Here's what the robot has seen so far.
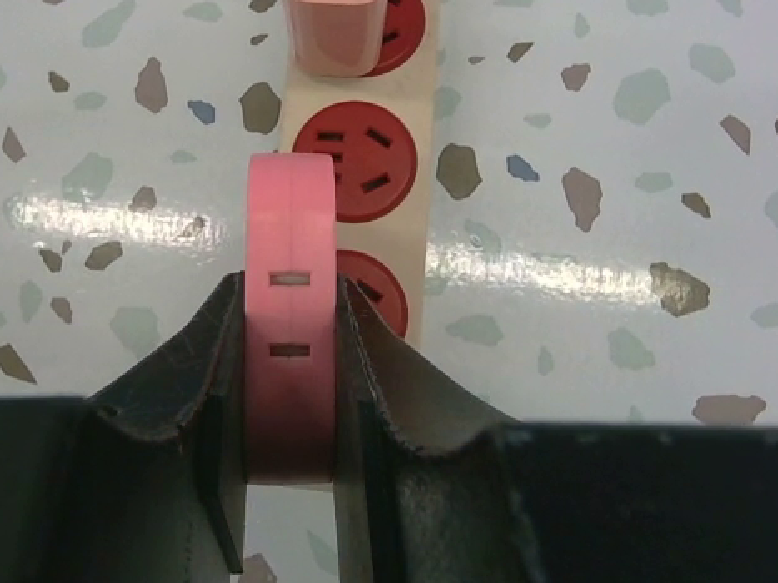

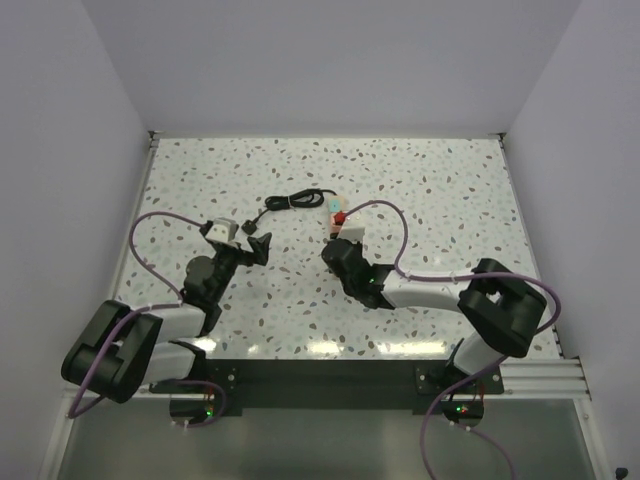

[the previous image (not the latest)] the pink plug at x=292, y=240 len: 2 inches
